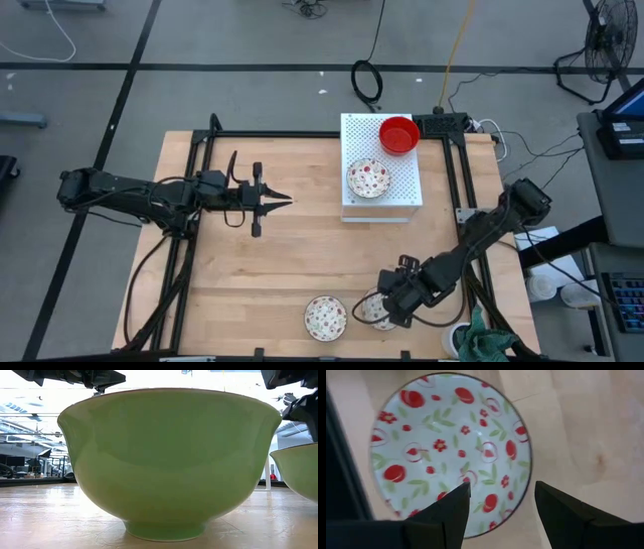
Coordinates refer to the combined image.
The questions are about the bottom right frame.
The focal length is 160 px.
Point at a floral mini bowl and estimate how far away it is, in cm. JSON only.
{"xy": [451, 444], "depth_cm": 16.0}
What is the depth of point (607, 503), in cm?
15.0
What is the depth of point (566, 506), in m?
0.068
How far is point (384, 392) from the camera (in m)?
0.162
